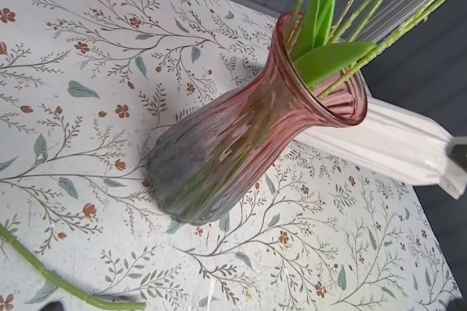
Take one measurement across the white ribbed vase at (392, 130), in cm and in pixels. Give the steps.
True size ≈ 7.6 cm
Endpoints: (377, 172), (401, 107)
Apparent size = sqrt((401 - 377)^2 + (172 - 107)^2) = 69 px
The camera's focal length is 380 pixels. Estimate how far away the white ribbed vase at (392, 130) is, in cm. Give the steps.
Depth = focal length * true size / apparent size = 380 * 7.6 / 69 = 41.9 cm
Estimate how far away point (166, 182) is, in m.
0.356
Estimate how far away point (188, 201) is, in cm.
35.1
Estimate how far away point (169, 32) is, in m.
0.524
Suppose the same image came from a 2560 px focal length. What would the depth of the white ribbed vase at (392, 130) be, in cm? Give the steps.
Depth = focal length * true size / apparent size = 2560 * 7.6 / 69 = 282.0 cm
